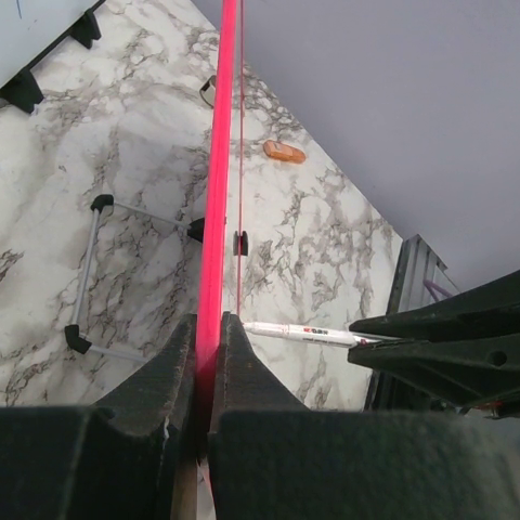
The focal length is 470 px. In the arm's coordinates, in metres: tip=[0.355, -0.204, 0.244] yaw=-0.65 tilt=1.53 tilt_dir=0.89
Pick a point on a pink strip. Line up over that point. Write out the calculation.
Pink strip: pixel (215, 213)
Spot straight below the gripper: (10, 470)
Error right in the image ≈ -0.019 m (measured in the arm's xy plane; from this camera angle, the point appears right of the landing spot)
Error up in the image ≈ 0.016 m
Image right, in the arm's axes = (cos(yaw), sin(yaw)) = (cos(-0.65), sin(-0.65)) = (0.796, -0.605)
Image up, in the arm's axes = (-sin(yaw), cos(yaw)) = (0.605, 0.796)
Move = error right * image right + error up * image up = -0.019 * (0.796, -0.605) + 0.016 * (0.605, 0.796) = (-0.005, 0.024) m
Target = tip + move = (0.355, -0.204) + (-0.005, 0.024) = (0.350, -0.180) m
Distance to move = sqrt((-0.005)^2 + 0.024^2) = 0.025 m
Lined up to begin with (within 0.02 m)? 0.025 >= 0.02, so no
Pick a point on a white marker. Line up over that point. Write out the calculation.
White marker: pixel (311, 335)
Spot straight below the gripper: (10, 470)
Error right in the image ≈ 0.113 m
Error up in the image ≈ 0.061 m
Image right, in the arm's axes = (cos(yaw), sin(yaw)) = (cos(-0.65), sin(-0.65)) = (0.796, -0.605)
Image up, in the arm's axes = (-sin(yaw), cos(yaw)) = (0.605, 0.796)
Move = error right * image right + error up * image up = 0.113 * (0.796, -0.605) + 0.061 * (0.605, 0.796) = (0.127, -0.020) m
Target = tip + move = (0.355, -0.204) + (0.127, -0.020) = (0.482, -0.224) m
Distance to move = sqrt(0.127^2 + (-0.020)^2) = 0.129 m
Lined up to begin with (within 0.02 m)? 0.129 >= 0.02, so no
